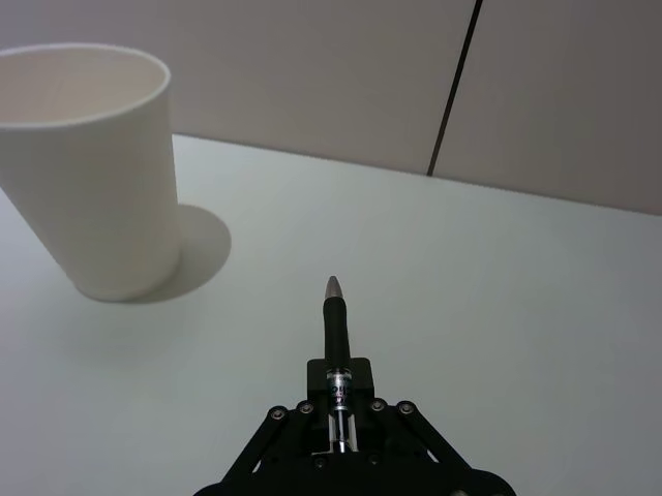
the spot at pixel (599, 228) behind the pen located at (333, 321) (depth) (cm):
13.5
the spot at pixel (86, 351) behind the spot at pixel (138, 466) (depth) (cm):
3.7
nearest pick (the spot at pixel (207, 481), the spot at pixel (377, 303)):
spot at pixel (207, 481)
